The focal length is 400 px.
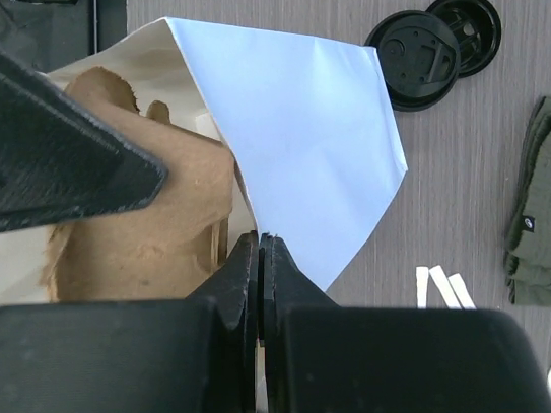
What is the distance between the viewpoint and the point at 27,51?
1.390ft

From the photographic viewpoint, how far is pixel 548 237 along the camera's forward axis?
423mm

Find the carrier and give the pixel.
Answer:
(139, 249)

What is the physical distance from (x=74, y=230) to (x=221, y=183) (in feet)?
0.151

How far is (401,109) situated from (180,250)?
298 mm

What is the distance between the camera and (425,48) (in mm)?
345

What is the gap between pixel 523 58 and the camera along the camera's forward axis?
45.0cm

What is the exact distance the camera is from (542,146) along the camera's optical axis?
42.7 cm

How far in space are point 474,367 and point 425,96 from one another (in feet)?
1.169

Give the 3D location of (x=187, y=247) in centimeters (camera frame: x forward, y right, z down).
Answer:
(12.3, -2.7, 1.2)

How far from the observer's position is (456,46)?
0.343 metres

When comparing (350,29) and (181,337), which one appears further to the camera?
(350,29)

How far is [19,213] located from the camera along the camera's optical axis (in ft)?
0.288

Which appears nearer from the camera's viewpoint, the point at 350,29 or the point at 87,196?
the point at 87,196

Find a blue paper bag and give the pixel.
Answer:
[311,118]

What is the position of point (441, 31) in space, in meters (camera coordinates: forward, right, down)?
(0.341, 0.145, -0.152)

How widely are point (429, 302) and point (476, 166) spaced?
0.554 ft

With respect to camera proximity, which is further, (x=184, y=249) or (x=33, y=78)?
(x=184, y=249)

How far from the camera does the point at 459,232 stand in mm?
468
